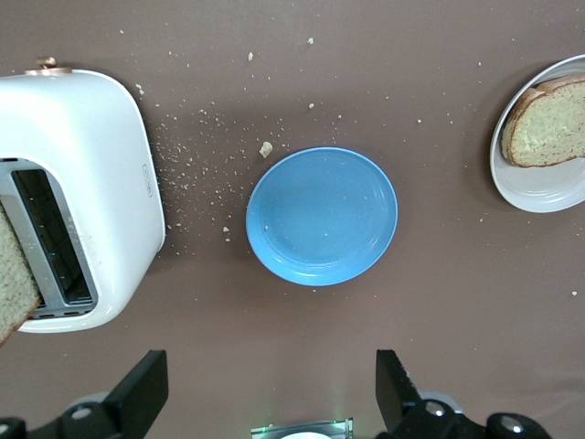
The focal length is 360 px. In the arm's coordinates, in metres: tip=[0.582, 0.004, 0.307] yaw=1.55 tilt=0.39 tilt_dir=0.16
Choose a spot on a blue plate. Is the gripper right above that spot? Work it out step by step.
Blue plate: pixel (322, 217)
Where the gripper would land: (267, 160)
Error right in the picture ≈ 0.069 m
Error up in the picture ≈ -0.080 m
Picture right, in the arm's axes = (cos(yaw), sin(yaw)) = (cos(1.55), sin(1.55)) = (0.021, 1.000)
Picture up, in the arm's axes = (-sin(yaw), cos(yaw)) = (-1.000, 0.021)
Move = error right · picture right + error up · picture up = 0.069 · (0.021, 1.000) + (-0.080) · (-1.000, 0.021) = (0.081, 0.067) m
New position = tip + move = (0.582, 0.004) + (0.081, 0.067) = (0.663, 0.071) m
Distance to move = √(0.081² + 0.067²) = 0.105 m
Lined up (within 0.02 m)? 0.105 ≥ 0.02, so no
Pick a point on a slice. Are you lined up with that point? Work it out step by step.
Slice: pixel (543, 134)
Where the gripper would land: (267, 160)
Error right in the picture ≈ 0.340 m
Error up in the picture ≈ 0.025 m
Picture right, in the arm's axes = (cos(yaw), sin(yaw)) = (cos(1.55), sin(1.55)) = (0.021, 1.000)
Picture up, in the arm's axes = (-sin(yaw), cos(yaw)) = (-1.000, 0.021)
Move = error right · picture right + error up · picture up = 0.340 · (0.021, 1.000) + 0.025 · (-1.000, 0.021) = (-0.018, 0.341) m
New position = tip + move = (0.582, 0.004) + (-0.018, 0.341) = (0.564, 0.345) m
Distance to move = √((-0.018)² + 0.341²) = 0.341 m
Lined up (within 0.02 m)? 0.341 ≥ 0.02, so no
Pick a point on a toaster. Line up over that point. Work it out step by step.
Toaster: pixel (79, 197)
Where the gripper would land: (267, 160)
Error right in the picture ≈ -0.149 m
Error up in the picture ≈ 0.026 m (measured in the arm's xy plane; from this camera angle, the point appears below the landing spot)
Picture right, in the arm's axes = (cos(yaw), sin(yaw)) = (cos(1.55), sin(1.55)) = (0.021, 1.000)
Picture up, in the arm's axes = (-sin(yaw), cos(yaw)) = (-1.000, 0.021)
Move = error right · picture right + error up · picture up = -0.149 · (0.021, 1.000) + 0.026 · (-1.000, 0.021) = (-0.029, -0.148) m
New position = tip + move = (0.582, 0.004) + (-0.029, -0.148) = (0.553, -0.144) m
Distance to move = √((-0.029)² + (-0.148)²) = 0.151 m
Lined up already (within 0.02 m)? 0.151 ≥ 0.02, so no
